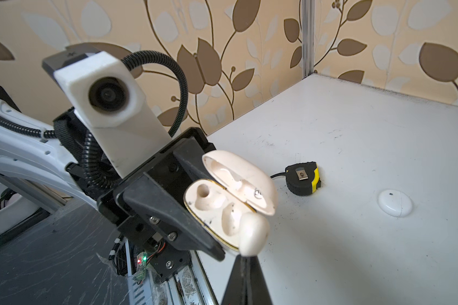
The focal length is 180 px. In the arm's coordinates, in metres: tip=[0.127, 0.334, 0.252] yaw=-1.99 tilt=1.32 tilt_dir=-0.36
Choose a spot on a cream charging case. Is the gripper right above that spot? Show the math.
Cream charging case: at (229, 205)
Going straight down, the gripper lands: below the image
Error right in the image ≈ -0.006 m
Error up in the image ≈ 0.027 m
Image right, in the arm's axes = (cos(yaw), sin(yaw)) = (cos(-1.99), sin(-1.99)) = (-0.407, -0.913)
Image up, in the arm's axes = (-sin(yaw), cos(yaw)) = (0.913, -0.407)
Move = error right × image right + error up × image up = -0.006 × (-0.407, -0.913) + 0.027 × (0.913, -0.407) = (0.027, -0.006) m
New position = tip + move = (0.127, 0.334) + (0.027, -0.006) = (0.154, 0.328) m
Distance to move = √(0.027² + (-0.006)²) = 0.028 m
Lined up (within 0.02 m)? 0.028 ≥ 0.02, so no
